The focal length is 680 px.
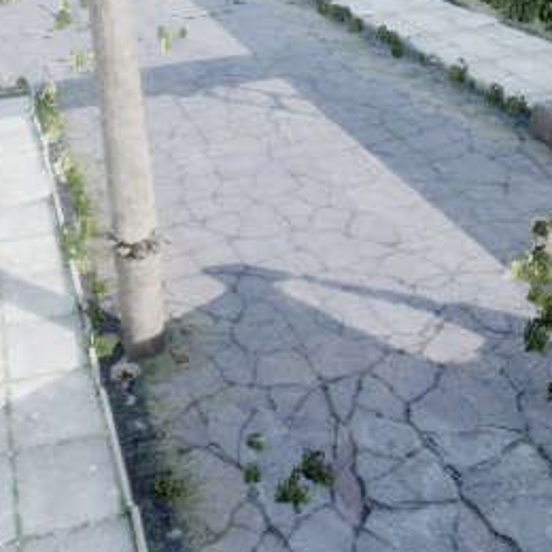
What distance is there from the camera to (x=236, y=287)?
915 cm

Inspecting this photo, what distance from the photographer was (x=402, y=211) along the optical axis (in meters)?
10.9

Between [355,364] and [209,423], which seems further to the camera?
[355,364]

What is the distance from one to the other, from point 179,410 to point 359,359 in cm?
217

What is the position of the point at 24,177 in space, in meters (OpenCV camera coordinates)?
(-4.38, -1.72, 11.14)

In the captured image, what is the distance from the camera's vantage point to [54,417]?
7.17 m

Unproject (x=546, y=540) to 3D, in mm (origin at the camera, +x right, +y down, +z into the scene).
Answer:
(2137, 2153, 6591)

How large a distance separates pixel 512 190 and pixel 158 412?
695cm

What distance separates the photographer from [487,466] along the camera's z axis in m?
7.24

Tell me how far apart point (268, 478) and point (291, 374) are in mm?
1443

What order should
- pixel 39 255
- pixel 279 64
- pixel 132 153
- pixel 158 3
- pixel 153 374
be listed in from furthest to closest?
pixel 158 3 > pixel 279 64 > pixel 39 255 > pixel 153 374 > pixel 132 153

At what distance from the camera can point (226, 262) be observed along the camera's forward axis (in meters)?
9.59

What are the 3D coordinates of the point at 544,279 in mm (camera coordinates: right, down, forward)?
(3166, -28, 9398)

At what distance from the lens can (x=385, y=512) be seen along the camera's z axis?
22.0ft

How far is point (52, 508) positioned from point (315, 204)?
6.26 meters

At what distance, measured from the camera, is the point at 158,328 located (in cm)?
782

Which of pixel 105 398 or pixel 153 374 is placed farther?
pixel 153 374

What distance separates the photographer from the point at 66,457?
22.3 ft

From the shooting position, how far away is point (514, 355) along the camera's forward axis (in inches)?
335

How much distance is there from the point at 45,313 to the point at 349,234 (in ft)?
14.7

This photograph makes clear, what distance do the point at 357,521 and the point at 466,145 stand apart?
799 cm

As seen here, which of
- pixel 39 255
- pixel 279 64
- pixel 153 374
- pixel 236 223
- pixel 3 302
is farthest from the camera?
pixel 279 64
